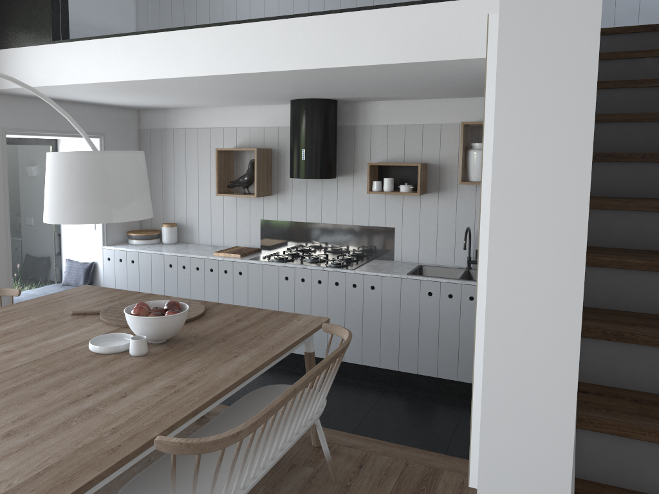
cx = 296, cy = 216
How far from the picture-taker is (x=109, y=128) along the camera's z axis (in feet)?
18.7

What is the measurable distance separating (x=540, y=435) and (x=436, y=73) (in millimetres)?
2518

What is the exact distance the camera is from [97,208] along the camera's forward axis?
2.25m

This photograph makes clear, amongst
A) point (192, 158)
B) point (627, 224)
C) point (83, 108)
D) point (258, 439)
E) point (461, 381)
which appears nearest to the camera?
point (258, 439)

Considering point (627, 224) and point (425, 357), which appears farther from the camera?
point (425, 357)

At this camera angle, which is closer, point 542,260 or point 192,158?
point 542,260

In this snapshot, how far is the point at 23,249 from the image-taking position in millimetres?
5577

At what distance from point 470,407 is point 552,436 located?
10.6 ft

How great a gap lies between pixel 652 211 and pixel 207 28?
2531 millimetres

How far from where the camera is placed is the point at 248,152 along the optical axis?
219 inches

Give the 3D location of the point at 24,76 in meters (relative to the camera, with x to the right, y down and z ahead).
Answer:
(-1.97, -1.02, 4.11)

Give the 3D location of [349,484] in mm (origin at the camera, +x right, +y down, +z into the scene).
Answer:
(275, 1371, 2906)

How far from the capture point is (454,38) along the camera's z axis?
282 cm

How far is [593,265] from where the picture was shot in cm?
206

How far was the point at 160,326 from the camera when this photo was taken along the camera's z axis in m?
2.69

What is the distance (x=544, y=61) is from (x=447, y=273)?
12.5 ft

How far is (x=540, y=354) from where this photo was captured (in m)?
1.12

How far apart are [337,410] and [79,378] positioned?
86.9 inches

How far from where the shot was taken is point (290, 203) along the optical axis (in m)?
5.41

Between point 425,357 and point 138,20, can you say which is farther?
point 425,357

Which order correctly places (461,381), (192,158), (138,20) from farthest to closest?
1. (192,158)
2. (461,381)
3. (138,20)

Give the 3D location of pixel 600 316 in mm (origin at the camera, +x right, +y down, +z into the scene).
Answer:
(1045, 345, 1953)

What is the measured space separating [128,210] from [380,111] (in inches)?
123
